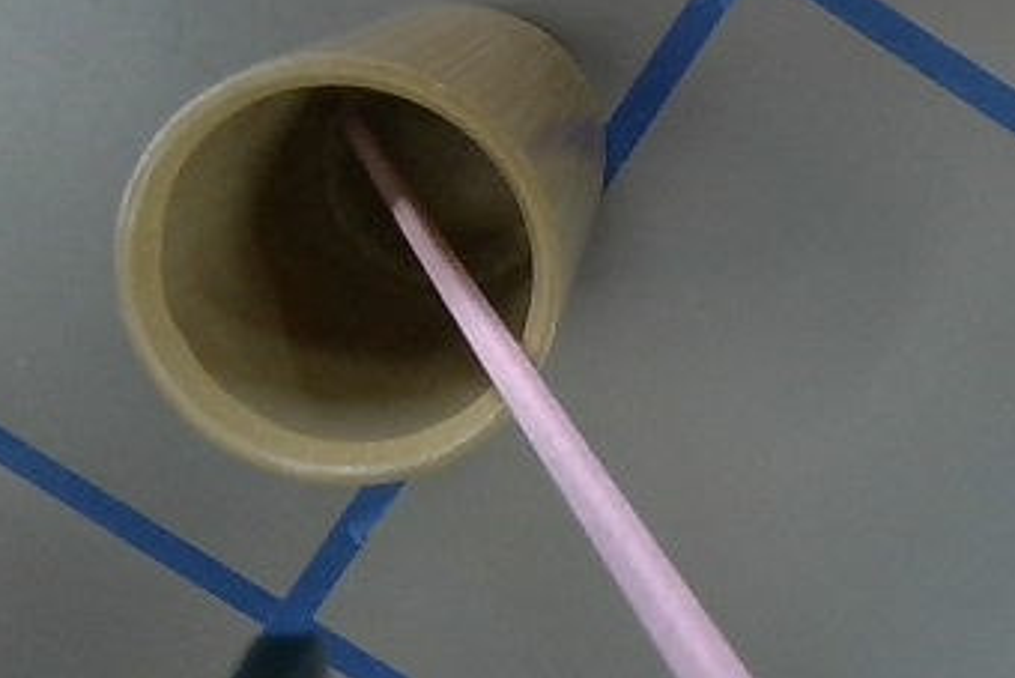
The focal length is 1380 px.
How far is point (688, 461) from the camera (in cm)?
39.0
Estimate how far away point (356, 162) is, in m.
0.371
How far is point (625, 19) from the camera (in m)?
0.369
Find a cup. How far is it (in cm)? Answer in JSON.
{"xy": [285, 318], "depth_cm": 30.8}
